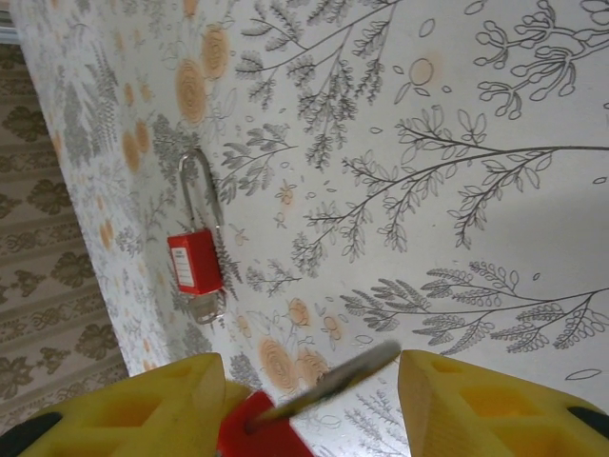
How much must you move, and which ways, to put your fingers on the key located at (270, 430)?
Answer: Looks like 1.2 cm left, 3.2 cm down and 0.6 cm forward.
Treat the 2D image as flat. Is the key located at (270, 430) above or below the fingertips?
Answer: In the 2D image, the key located at (270, 430) is below the fingertips.
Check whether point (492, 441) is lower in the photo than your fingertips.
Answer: Yes.
